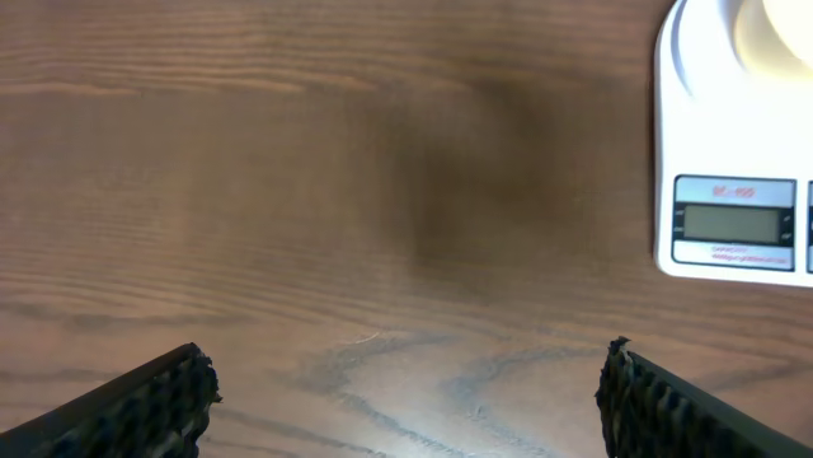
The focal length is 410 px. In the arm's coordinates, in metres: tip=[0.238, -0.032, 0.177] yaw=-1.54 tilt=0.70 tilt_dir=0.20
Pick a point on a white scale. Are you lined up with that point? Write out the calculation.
White scale: at (732, 113)
Spot straight below the gripper: (445, 343)
Error right in the picture ≈ 0.175 m
Error up in the picture ≈ 0.137 m
Picture right, in the arm's axes = (cos(yaw), sin(yaw)) = (cos(-1.54), sin(-1.54)) = (0.031, -1.000)
Picture up, in the arm's axes = (-sin(yaw), cos(yaw)) = (1.000, 0.031)
Move = error right × picture right + error up × picture up = 0.175 × (0.031, -1.000) + 0.137 × (1.000, 0.031) = (0.142, -0.171) m
Target = tip + move = (0.238, -0.032) + (0.142, -0.171) = (0.380, -0.203) m
Distance to move = √(0.142² + (-0.171)²) = 0.222 m
Lined up (within 0.02 m)? 0.222 ≥ 0.02, so no
